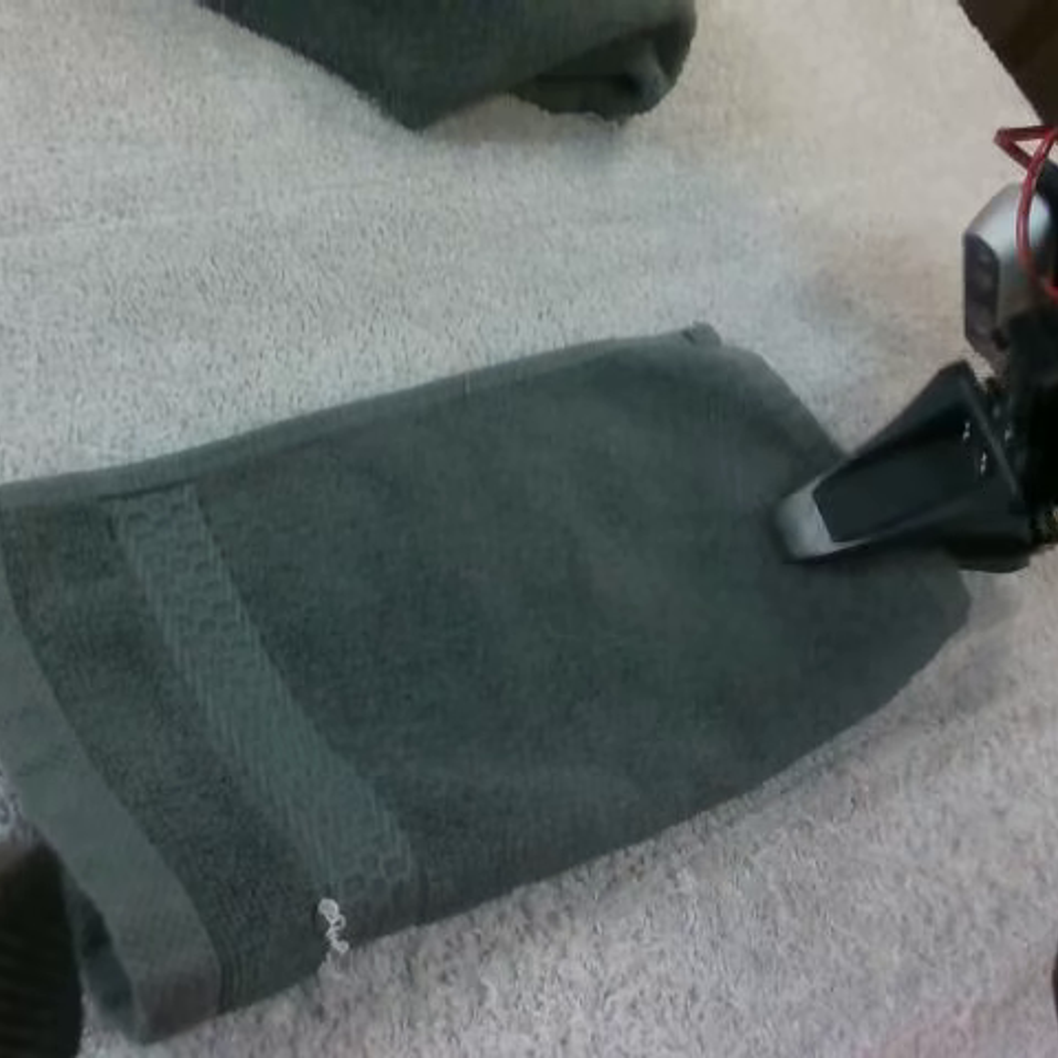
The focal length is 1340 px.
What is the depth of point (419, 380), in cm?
42.3
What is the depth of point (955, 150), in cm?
59.9
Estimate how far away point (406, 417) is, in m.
0.400
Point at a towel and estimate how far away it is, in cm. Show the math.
Location: (435, 662)
Opposite edges: (364, 403), (560, 870)
Size in the image = √((560 − 364)² + (870 − 403)²) = 506 px
Real size ≈ 14.6 cm
Depth = focal length × real size ÷ size in the image = 1340 × 14.6 ÷ 506 = 38.7 cm
